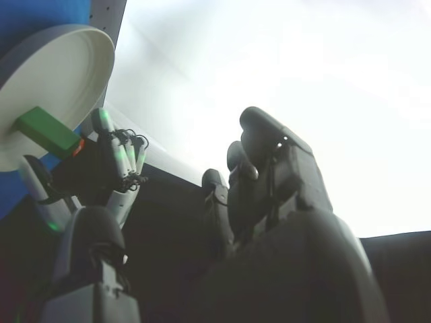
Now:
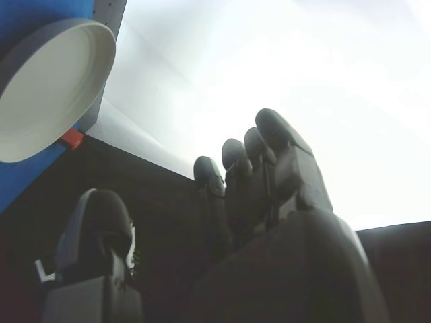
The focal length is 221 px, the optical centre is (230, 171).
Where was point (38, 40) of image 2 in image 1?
[31, 48]
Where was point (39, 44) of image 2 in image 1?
[31, 51]
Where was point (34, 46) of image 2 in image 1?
[26, 54]
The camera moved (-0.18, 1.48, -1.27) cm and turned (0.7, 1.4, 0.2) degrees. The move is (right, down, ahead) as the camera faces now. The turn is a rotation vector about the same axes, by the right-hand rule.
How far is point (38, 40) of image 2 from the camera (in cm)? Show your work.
Match in image 1: (31, 48)
Lens distortion: too large to triangulate
Depth ≈ 18.3 cm
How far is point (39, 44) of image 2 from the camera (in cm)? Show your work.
Match in image 1: (31, 51)
Lens distortion: too large to triangulate
Depth ≈ 18.2 cm
